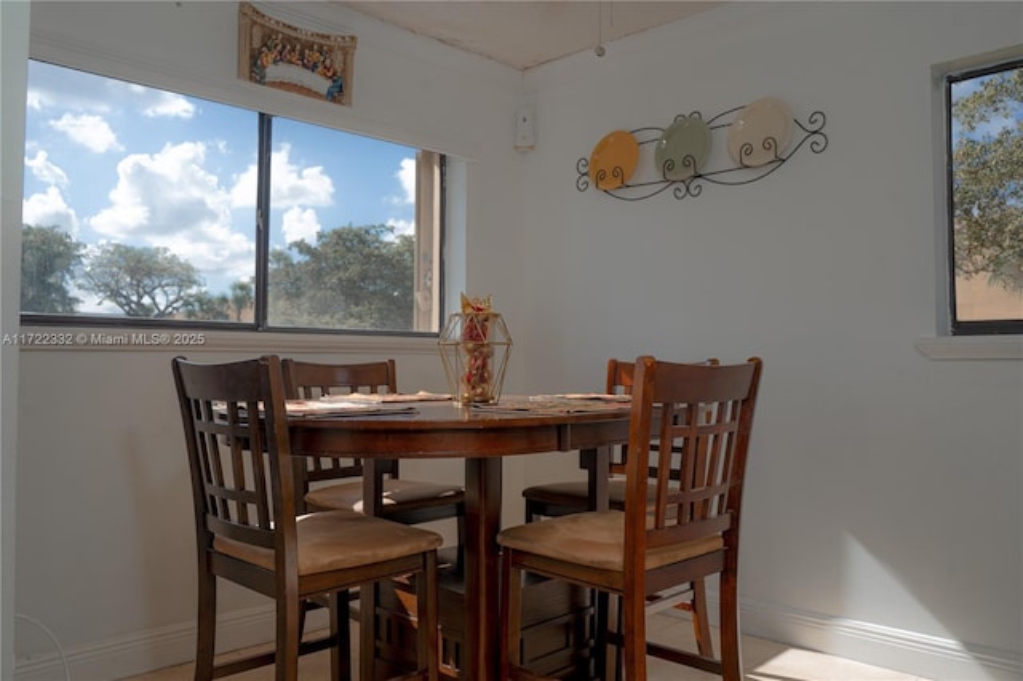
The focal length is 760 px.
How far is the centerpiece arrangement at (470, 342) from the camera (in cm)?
211.3
